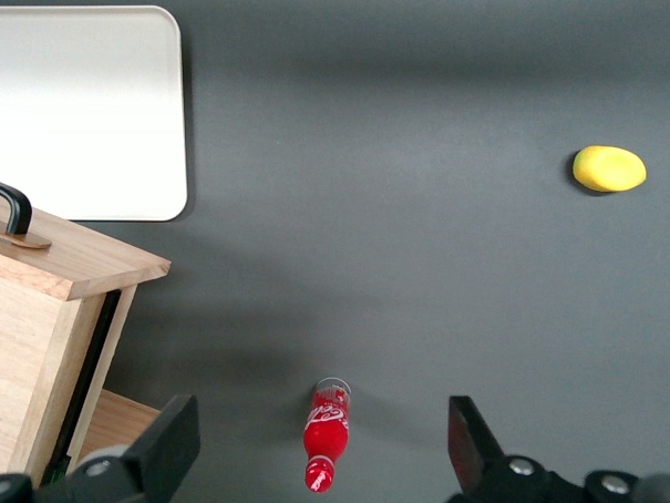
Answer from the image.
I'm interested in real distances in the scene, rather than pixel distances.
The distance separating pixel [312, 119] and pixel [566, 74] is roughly 331 millimetres.
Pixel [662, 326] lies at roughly 569 millimetres from the camera.
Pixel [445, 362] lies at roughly 591 millimetres from the camera.
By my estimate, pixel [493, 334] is 583 millimetres from the camera.
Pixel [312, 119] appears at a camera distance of 562 millimetres.
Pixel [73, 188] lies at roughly 592 millimetres from the camera.
